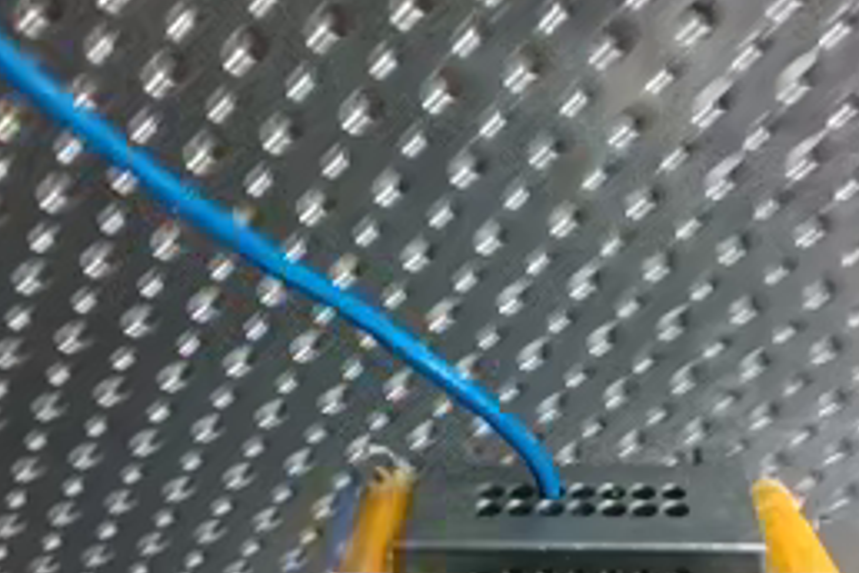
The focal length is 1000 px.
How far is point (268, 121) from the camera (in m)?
0.238
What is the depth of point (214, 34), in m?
0.225
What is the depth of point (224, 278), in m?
0.265
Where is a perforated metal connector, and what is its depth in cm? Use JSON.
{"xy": [640, 544], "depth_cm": 11.3}
